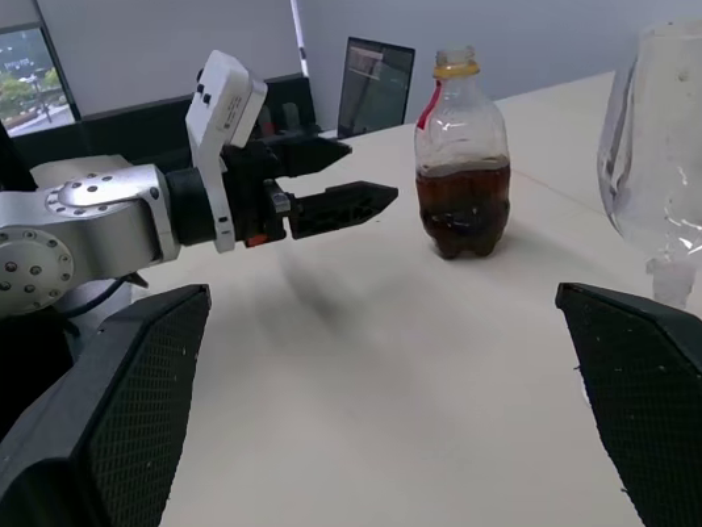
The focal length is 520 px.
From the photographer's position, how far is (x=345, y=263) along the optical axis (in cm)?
44.0

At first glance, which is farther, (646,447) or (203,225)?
(203,225)

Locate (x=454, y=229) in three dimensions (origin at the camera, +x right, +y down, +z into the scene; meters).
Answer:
(0.077, -0.025, 0.393)

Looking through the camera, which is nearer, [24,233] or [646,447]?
[646,447]

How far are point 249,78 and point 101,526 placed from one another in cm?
26.4

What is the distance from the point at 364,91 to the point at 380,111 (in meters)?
0.063

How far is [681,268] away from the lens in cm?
22.1

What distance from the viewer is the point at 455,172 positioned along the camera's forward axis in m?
0.371

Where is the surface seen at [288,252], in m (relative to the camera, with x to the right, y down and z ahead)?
(-0.057, -0.009, 0.466)

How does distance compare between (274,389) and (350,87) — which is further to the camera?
(350,87)

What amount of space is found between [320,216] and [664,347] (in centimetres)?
28.0

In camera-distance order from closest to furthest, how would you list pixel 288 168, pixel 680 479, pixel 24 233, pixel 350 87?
pixel 680 479 < pixel 24 233 < pixel 288 168 < pixel 350 87

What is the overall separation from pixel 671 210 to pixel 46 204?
31.2 centimetres

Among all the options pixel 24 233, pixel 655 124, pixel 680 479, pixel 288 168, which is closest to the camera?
pixel 680 479

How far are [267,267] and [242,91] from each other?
0.192 meters

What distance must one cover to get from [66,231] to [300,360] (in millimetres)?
162

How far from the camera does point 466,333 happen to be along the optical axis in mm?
348

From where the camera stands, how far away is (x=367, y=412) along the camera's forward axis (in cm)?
29.8

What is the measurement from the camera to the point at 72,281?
0.296 meters

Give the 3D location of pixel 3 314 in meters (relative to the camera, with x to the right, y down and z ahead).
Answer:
(-0.204, 0.030, 0.295)

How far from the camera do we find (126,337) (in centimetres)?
7.2

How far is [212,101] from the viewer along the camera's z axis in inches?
11.43

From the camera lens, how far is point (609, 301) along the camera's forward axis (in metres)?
0.089
